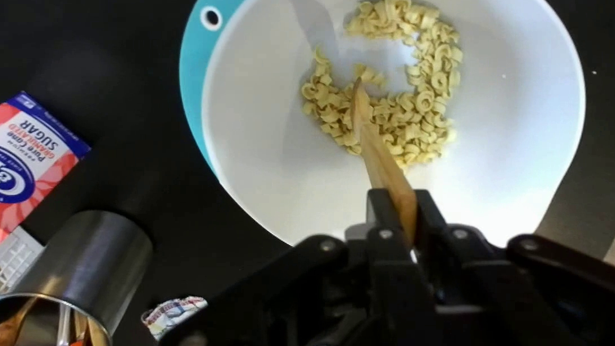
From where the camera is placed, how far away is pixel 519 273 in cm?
9.9

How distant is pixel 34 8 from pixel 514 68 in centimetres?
46.9

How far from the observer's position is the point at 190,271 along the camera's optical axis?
0.66 m

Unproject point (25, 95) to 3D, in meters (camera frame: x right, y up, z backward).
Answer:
(-0.321, 0.088, -0.491)

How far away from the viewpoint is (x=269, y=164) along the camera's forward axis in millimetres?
407

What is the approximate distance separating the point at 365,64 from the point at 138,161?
31.6 cm

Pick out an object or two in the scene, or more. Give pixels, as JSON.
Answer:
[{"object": "wooden spoon", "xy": [379, 155]}]

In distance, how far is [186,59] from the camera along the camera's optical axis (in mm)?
297

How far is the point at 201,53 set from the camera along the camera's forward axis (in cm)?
29.2

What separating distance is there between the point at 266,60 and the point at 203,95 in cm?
7.9

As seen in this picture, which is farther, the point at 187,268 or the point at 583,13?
the point at 187,268

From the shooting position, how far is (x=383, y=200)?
0.510ft

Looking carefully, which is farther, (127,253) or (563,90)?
(127,253)

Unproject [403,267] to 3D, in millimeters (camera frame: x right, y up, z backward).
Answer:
(24, -24, -103)

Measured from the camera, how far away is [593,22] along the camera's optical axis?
39.5 centimetres

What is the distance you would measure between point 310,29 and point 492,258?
1.086 ft

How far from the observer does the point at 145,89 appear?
1.585 ft

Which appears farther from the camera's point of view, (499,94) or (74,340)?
(74,340)
